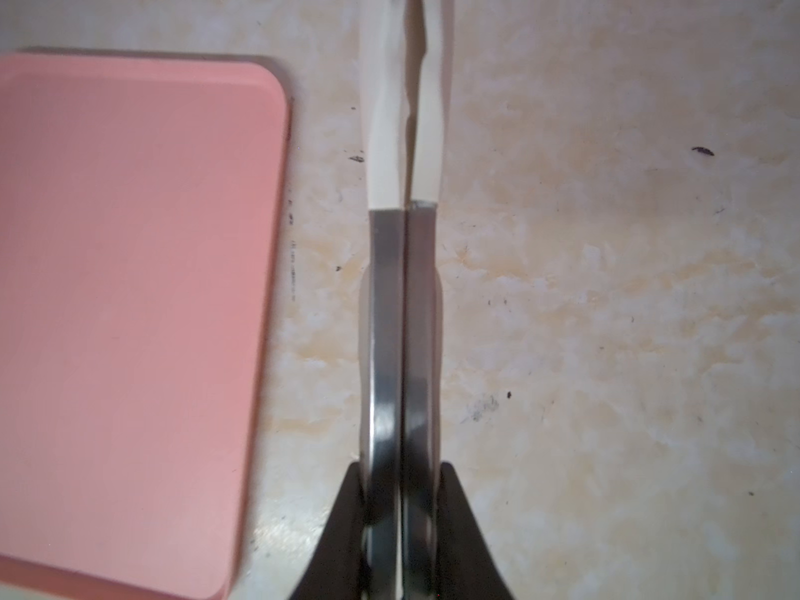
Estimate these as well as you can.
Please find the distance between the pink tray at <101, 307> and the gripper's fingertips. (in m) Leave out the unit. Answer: 0.282
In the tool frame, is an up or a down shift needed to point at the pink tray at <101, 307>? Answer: down
